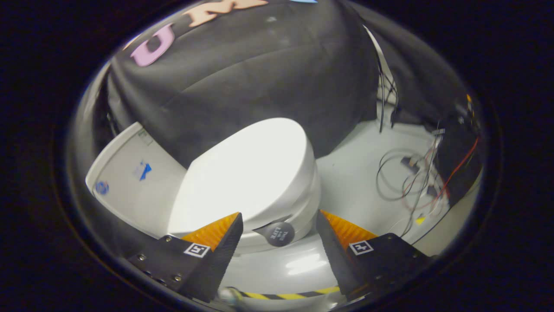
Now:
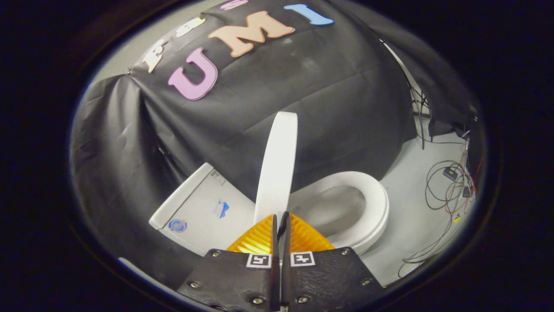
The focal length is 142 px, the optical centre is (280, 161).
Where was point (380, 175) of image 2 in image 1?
[327, 148]
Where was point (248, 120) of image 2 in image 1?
[187, 81]
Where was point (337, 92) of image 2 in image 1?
[285, 56]
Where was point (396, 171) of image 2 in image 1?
[346, 149]
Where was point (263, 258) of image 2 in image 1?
on the gripper
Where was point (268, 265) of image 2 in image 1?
on the gripper
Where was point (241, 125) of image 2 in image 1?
[180, 86]
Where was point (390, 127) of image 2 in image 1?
[343, 101]
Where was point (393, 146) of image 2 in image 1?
[343, 122]
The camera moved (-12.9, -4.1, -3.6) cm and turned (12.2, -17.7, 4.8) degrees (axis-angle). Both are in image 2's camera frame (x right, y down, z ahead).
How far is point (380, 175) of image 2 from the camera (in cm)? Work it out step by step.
Match in image 1: (327, 148)
Lens distortion: too large to triangulate
Depth by eye ≈ 74.0 cm
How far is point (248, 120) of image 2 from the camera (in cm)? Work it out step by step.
Match in image 1: (187, 81)
Lens distortion: too large to triangulate
Depth by eye ≈ 65.2 cm
